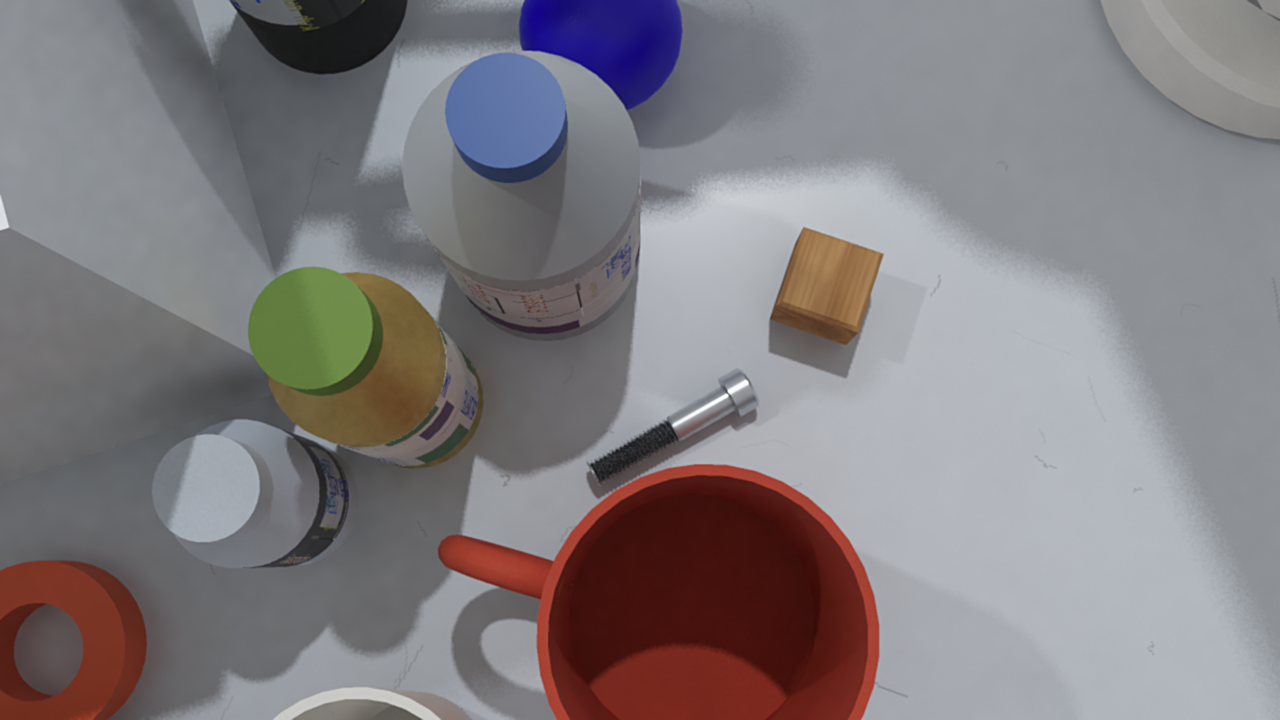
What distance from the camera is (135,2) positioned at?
39.4cm

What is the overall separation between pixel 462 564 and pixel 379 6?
0.206 meters

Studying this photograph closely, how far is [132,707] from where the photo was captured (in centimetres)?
44.3

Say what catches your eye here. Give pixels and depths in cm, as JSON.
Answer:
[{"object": "block", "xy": [826, 286], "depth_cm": 43.5}, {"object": "bottle", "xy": [255, 496], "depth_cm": 36.0}]

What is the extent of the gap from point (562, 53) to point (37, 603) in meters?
0.256

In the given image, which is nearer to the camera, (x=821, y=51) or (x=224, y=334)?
(x=224, y=334)

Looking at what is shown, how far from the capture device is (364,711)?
1.367 ft

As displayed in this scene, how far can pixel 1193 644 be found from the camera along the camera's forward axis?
17.56 inches

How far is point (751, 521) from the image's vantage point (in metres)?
0.448

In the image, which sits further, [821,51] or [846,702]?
[821,51]

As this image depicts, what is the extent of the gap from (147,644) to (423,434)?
0.144 metres

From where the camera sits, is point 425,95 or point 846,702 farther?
point 425,95

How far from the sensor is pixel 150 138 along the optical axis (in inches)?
14.18

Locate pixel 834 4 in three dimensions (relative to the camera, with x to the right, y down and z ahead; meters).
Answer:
(0.072, -0.132, 0.481)

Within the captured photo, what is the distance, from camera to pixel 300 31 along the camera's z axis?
438 millimetres

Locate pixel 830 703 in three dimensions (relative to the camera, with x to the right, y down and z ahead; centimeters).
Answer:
(5.4, 9.8, 36.8)

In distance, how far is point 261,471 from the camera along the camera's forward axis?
36.5cm

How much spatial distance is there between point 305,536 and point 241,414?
80mm
